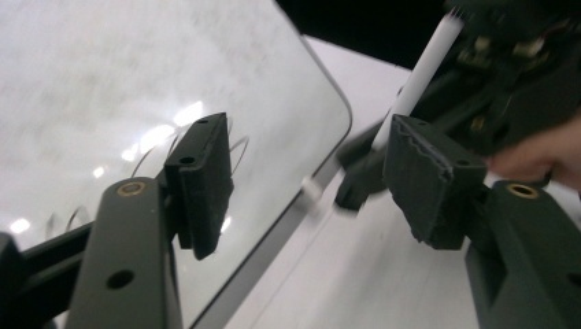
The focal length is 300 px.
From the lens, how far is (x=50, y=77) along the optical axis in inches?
6.61

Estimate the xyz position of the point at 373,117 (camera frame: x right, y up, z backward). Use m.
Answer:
(0.104, 0.060, -0.375)

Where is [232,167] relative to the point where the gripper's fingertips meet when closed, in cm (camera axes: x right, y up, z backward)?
(-4.8, -0.7, -11.4)

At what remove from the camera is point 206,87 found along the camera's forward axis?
0.224 m

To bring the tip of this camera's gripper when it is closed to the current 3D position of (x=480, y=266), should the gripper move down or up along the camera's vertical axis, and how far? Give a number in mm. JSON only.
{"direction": "down", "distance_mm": 30}

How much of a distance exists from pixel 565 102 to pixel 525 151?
0.030 meters

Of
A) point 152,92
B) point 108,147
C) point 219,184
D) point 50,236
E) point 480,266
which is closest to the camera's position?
point 480,266

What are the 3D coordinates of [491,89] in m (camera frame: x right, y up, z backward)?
(0.109, 0.041, -0.161)

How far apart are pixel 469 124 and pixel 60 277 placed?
0.608 ft

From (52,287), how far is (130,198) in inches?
0.95

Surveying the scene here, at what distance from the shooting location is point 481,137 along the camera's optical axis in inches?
6.38

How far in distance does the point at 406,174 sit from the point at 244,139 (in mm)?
155

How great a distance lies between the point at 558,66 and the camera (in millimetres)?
144

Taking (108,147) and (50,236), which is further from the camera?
(108,147)

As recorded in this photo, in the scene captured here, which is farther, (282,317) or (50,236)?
(282,317)

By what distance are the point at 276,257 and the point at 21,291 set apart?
0.639 ft

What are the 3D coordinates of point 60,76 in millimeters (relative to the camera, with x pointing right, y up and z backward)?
(-133, 51, -171)

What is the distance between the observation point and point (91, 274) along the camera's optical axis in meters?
0.053

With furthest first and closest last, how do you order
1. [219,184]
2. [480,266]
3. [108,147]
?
1. [108,147]
2. [219,184]
3. [480,266]

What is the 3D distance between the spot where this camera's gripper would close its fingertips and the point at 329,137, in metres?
0.187

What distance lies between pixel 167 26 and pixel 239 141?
0.099m

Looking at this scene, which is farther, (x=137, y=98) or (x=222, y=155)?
(x=137, y=98)

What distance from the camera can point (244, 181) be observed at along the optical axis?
224 millimetres

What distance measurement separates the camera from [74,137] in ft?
0.551

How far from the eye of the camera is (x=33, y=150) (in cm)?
15.6

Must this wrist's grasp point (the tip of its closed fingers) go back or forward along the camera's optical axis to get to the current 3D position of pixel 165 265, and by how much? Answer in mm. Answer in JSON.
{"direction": "back", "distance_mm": 52}

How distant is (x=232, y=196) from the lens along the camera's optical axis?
0.708 ft
